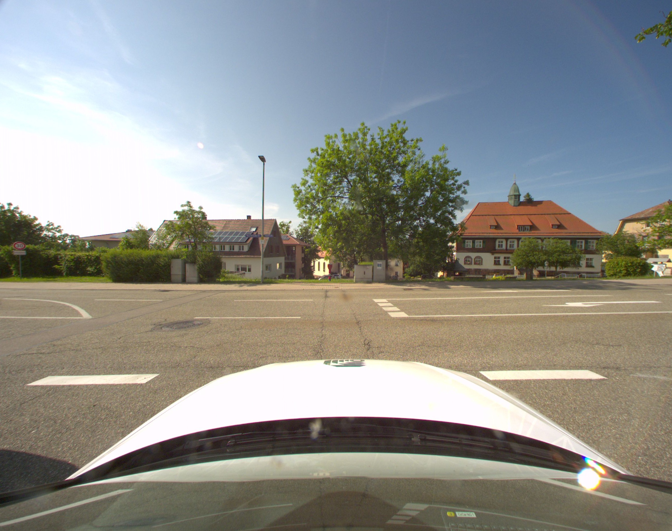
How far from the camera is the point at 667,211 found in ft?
67.1

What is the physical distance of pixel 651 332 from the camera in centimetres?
550

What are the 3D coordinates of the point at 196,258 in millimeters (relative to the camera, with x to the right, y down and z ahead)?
(-9340, -344, 16233)

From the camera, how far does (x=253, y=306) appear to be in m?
8.65

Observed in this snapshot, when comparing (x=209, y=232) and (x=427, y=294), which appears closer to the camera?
(x=427, y=294)

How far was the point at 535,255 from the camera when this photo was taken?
4561 cm

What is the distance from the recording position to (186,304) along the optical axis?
923cm

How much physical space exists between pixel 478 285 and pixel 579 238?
180ft

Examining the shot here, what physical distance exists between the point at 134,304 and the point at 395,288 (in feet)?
37.5

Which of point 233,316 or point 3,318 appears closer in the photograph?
point 3,318

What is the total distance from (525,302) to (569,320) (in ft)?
8.57

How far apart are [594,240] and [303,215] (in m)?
62.6

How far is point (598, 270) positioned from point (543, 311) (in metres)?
62.8

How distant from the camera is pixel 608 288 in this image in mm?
13291

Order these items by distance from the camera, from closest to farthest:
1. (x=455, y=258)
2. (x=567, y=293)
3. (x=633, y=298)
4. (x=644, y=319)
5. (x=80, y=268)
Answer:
(x=644, y=319), (x=633, y=298), (x=567, y=293), (x=80, y=268), (x=455, y=258)

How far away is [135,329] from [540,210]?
7253 cm

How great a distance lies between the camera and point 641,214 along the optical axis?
52325mm

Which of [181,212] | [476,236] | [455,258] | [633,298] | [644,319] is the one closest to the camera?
[644,319]

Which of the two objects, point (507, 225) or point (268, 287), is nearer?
point (268, 287)

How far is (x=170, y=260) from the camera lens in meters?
16.1

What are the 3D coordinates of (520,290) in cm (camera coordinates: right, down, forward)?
(891, 130, 1249)

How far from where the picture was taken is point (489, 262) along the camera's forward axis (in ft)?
183

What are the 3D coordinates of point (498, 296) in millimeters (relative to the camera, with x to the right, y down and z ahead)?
(6710, 1344, 10661)
